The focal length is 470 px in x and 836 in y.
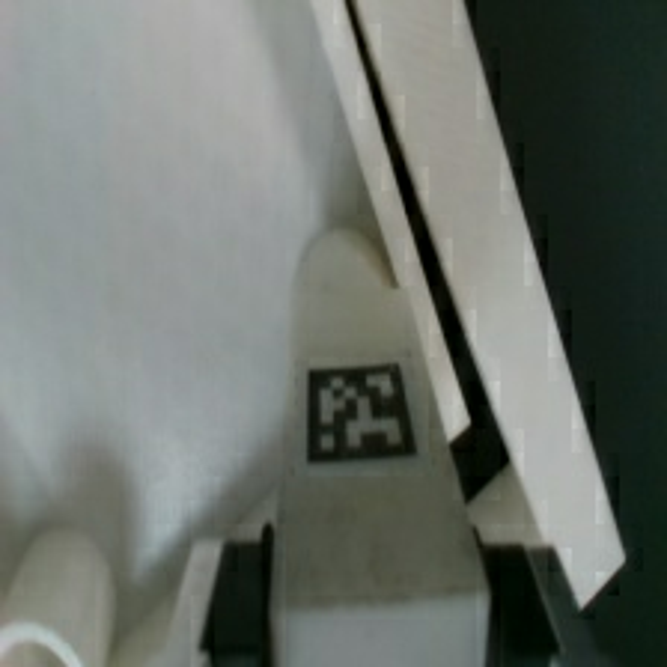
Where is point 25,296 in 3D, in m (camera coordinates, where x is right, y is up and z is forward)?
(-0.098, 0.006, 0.148)

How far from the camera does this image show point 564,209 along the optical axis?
156mm

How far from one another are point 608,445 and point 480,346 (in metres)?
0.079

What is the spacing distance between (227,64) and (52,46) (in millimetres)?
49

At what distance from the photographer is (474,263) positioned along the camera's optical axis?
127 millimetres

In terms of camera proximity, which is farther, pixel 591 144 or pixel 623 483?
pixel 623 483

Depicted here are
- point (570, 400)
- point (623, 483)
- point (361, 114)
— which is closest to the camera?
point (361, 114)

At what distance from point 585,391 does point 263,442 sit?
11.6 cm

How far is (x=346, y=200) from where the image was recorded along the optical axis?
14.8 centimetres

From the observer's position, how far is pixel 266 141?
142mm

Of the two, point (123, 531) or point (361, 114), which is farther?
point (123, 531)

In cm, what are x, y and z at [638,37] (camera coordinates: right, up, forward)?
(9.3, 5.1, 14.5)

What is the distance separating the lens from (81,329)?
152 millimetres

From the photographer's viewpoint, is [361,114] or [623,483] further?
[623,483]

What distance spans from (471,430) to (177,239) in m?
0.108

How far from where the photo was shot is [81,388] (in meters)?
0.156

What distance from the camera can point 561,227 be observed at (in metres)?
0.157

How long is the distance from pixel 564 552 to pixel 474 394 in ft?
0.130

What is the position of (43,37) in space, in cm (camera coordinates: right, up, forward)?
(-8.3, 4.6, 13.2)

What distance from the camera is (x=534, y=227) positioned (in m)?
0.156

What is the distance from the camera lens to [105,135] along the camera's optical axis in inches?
5.47

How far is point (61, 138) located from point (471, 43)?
116 mm

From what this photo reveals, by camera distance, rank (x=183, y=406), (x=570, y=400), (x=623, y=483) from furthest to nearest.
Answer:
(x=623, y=483) → (x=183, y=406) → (x=570, y=400)
